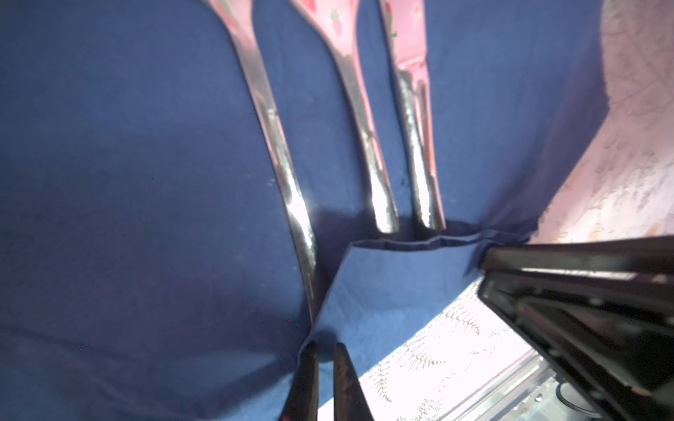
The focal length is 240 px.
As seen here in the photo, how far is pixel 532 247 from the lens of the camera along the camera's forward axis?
105 millimetres

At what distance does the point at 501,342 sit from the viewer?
0.576ft

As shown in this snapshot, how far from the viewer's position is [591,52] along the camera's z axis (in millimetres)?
102

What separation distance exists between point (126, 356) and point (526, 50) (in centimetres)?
16.0

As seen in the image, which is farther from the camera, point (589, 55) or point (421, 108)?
point (589, 55)

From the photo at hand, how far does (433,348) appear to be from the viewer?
13.7 cm

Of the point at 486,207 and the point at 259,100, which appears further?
the point at 486,207

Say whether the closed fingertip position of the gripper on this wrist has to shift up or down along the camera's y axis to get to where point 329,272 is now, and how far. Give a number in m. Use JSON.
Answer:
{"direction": "up", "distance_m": 0.034}

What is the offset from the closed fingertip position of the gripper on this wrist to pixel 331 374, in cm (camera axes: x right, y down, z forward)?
(0.3, 1.0, 0.6)

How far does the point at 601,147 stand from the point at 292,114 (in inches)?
7.35

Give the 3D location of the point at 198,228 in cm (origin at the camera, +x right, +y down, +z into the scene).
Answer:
(-3.4, 0.2, 6.2)

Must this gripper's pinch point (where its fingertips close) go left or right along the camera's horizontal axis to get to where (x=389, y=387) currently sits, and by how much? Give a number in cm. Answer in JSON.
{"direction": "right", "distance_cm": 3.6}

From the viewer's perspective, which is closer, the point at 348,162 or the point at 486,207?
the point at 348,162

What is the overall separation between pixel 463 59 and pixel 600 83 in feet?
0.305

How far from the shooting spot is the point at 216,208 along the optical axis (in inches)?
2.44

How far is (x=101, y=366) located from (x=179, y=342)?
0.019m

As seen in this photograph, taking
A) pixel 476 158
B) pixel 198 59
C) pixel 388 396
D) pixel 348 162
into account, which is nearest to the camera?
pixel 198 59

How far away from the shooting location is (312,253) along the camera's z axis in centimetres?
7.8

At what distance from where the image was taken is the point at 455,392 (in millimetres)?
172

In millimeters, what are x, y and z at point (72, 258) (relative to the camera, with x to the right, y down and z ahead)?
(-58, 8, 53)

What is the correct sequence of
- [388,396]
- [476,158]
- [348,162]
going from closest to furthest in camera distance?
[348,162] → [476,158] → [388,396]

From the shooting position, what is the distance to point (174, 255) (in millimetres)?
62

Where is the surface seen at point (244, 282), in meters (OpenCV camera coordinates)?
(-0.025, 0.018, 0.072)

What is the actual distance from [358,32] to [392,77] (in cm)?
1.5

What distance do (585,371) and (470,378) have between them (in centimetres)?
11.0

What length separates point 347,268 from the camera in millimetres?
81

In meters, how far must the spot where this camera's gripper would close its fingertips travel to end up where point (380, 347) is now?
0.029
